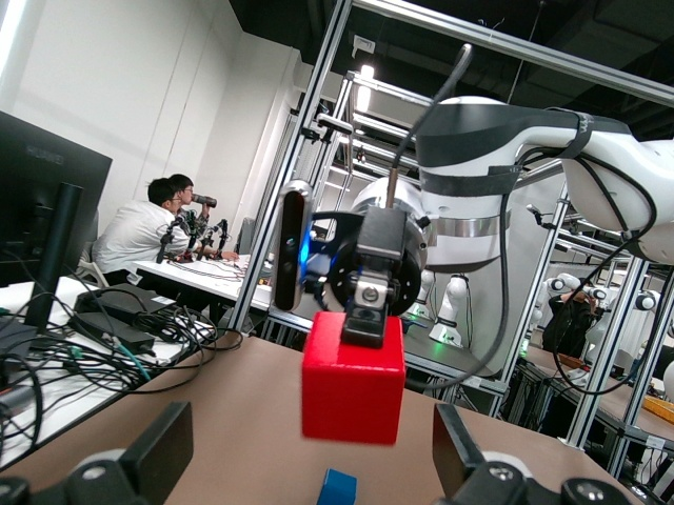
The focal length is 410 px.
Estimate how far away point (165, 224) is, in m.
2.676
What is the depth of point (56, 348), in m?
0.755
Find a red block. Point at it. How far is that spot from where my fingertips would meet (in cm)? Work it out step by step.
Where the fingertips would meet: at (314, 411), depth ≈ 16.4 cm
Red block: at (352, 383), depth ≈ 27.1 cm
Ahead = object depth - fingertip depth = 27.1 - 16.4 = 10.7 cm
Right of the fingertips ≈ 1.8 cm
Down from the fingertips ≈ 2.2 cm
Distance = √(ahead² + right² + down²) = √(10.7² + 1.8² + 2.2²) = 11.1 cm
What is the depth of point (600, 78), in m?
1.336
